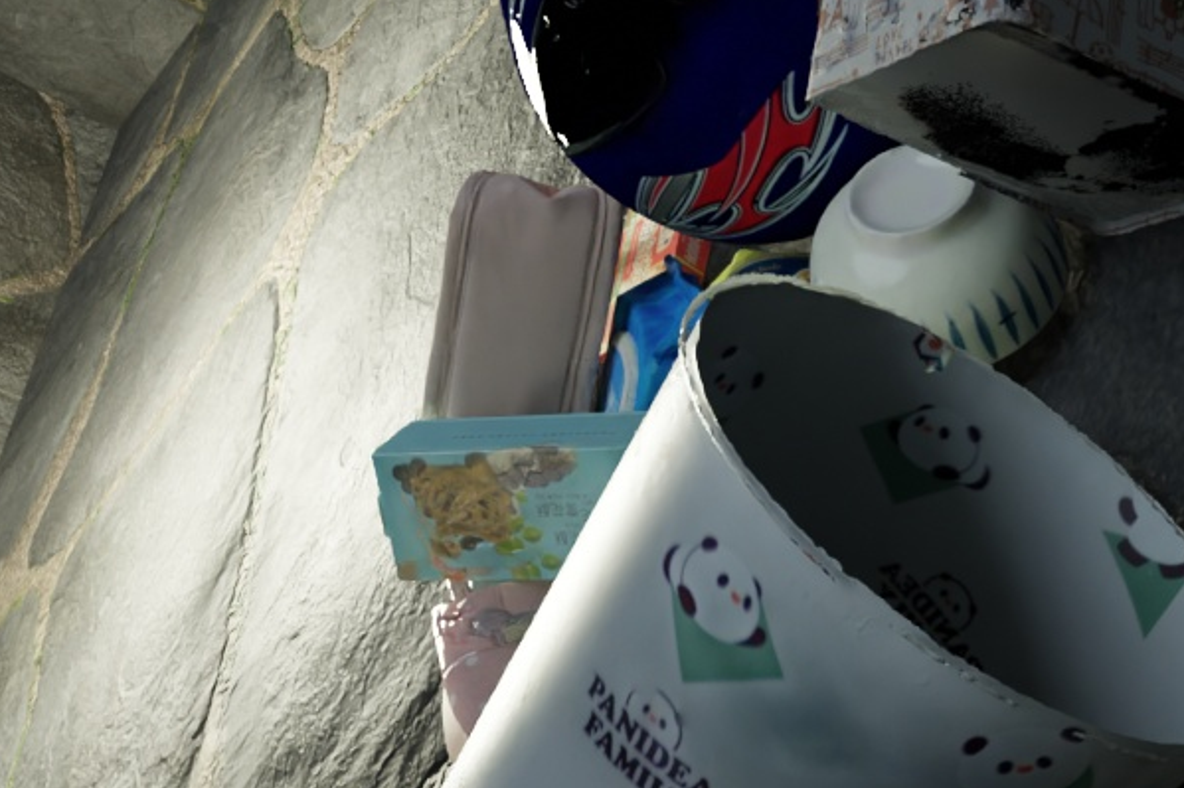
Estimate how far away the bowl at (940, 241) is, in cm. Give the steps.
Edges: (832, 199), (1062, 305)
Actual size ≈ 11.3 cm
Size in pixels = √((1062 − 832)² + (305 − 199)²) = 253 px
Focal length ≈ 1810 px
Depth = focal length × actual size / size in pixels = 1810 × 11.3 / 253 = 80.8 cm
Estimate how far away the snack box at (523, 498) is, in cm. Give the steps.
Edges: (372, 458), (626, 447)
Actual size ≈ 13.1 cm
Size in pixels = √((626 − 372)² + (458 − 447)²) = 254 px
Depth = focal length × actual size / size in pixels = 1810 × 13.1 / 254 = 93.4 cm
